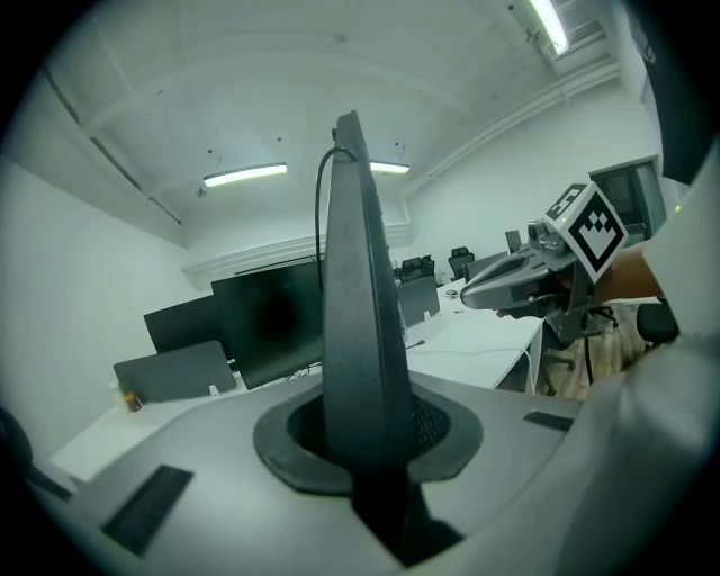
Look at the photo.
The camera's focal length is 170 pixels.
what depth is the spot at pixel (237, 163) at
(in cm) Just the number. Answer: 211.8
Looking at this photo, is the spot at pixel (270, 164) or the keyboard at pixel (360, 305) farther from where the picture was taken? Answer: spot at pixel (270, 164)
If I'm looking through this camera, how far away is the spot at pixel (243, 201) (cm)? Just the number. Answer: 286.3
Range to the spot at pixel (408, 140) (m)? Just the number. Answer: 2.635
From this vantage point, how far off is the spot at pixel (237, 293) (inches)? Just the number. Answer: 17.8
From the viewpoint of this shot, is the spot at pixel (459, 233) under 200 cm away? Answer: No
